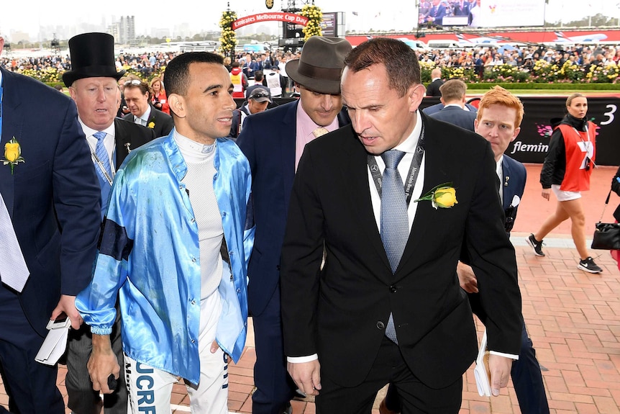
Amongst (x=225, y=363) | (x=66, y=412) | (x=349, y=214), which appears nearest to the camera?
(x=349, y=214)

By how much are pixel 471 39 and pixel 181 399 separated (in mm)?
55730

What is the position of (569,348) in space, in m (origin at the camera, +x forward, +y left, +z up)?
(5.46, -2.41, -1.32)

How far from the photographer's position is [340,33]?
179 feet

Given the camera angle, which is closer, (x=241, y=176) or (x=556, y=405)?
(x=241, y=176)

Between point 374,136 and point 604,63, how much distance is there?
3117 centimetres

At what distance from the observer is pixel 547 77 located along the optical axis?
2711cm

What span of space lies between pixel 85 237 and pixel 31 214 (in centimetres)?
28

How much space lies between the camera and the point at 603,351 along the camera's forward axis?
17.9ft

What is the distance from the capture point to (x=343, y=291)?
2609 millimetres

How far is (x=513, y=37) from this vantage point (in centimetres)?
5616

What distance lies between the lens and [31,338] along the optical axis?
300 centimetres

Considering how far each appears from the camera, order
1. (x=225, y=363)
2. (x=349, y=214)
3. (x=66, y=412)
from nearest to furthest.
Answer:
1. (x=349, y=214)
2. (x=225, y=363)
3. (x=66, y=412)

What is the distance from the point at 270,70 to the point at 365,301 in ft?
75.0

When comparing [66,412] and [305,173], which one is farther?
[66,412]

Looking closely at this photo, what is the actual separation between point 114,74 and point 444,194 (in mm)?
2809

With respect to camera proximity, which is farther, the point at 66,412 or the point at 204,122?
the point at 66,412

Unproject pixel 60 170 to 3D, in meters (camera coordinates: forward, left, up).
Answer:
(2.97, 1.26, 0.19)

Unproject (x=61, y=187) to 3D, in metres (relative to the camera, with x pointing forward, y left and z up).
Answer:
(2.98, 1.26, 0.10)

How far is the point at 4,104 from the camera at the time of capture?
9.27 ft

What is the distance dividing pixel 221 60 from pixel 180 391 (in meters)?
2.75

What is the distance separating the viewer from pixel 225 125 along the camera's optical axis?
2.95 m

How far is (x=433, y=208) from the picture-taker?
2.47 m
